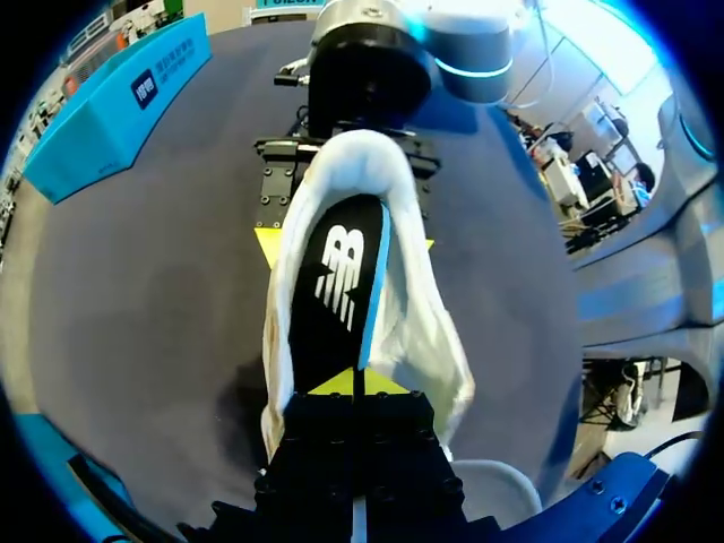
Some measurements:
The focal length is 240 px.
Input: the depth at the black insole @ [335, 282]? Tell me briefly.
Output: The black insole @ [335, 282] sits about 0.113 m away.
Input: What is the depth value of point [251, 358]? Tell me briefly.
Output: 0.167 m, roughly.
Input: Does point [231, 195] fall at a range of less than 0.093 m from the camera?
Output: No.
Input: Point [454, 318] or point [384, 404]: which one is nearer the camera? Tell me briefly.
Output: Going with point [384, 404].
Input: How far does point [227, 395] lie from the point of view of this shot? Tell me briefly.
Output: 0.154 m.
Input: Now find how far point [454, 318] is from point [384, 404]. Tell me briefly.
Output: Looks like 0.146 m.
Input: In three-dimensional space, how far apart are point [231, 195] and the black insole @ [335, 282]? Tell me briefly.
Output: About 0.166 m.
